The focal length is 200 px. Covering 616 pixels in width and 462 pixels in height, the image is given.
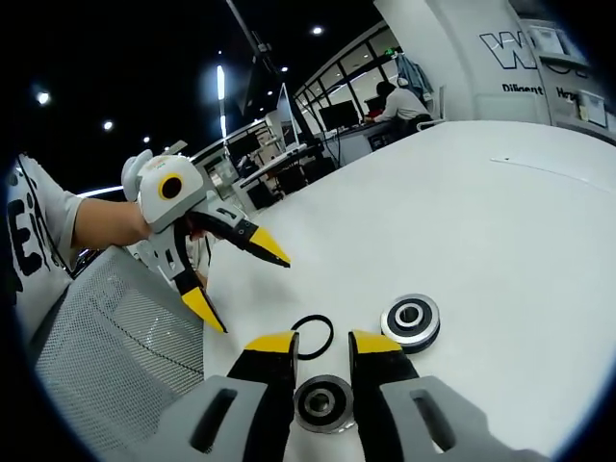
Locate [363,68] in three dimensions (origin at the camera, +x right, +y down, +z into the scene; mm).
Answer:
(861, -3118, 2756)

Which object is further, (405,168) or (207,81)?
(207,81)

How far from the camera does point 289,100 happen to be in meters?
0.604

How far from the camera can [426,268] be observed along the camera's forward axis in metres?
0.168

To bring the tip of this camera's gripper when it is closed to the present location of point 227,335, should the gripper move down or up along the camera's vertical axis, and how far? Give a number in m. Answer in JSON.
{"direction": "down", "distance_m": 0.054}

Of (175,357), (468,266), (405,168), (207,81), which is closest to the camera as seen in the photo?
(468,266)

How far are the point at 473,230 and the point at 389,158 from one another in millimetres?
414

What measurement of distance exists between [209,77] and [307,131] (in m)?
3.116

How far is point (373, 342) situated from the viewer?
0.089 m

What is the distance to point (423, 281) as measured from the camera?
0.158 meters

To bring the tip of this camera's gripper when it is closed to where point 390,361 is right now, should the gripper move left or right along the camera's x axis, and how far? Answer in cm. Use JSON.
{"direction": "right", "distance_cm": 2.8}

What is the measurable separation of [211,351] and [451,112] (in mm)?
2491

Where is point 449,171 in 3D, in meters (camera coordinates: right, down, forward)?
(0.249, -0.121, 0.308)

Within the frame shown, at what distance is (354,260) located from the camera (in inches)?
8.94

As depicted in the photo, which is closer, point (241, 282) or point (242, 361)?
point (242, 361)

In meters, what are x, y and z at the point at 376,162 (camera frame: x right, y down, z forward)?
(0.171, -0.213, 0.538)

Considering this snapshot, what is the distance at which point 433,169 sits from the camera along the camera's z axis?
1.130ft

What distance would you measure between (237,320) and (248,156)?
11.639 ft

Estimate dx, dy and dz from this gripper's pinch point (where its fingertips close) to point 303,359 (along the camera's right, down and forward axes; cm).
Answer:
(-1.5, 3.7, 1.7)

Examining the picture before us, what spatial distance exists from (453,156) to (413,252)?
1.099ft

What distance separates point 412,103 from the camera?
1507 mm

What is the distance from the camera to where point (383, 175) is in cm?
42.5

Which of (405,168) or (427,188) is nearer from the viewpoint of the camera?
(427,188)

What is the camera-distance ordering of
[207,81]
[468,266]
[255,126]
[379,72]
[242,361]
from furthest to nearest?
[255,126]
[379,72]
[207,81]
[468,266]
[242,361]

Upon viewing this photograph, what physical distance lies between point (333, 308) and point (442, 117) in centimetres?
218.3

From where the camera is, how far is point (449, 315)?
119 mm

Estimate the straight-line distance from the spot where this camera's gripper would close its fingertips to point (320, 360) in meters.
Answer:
0.036
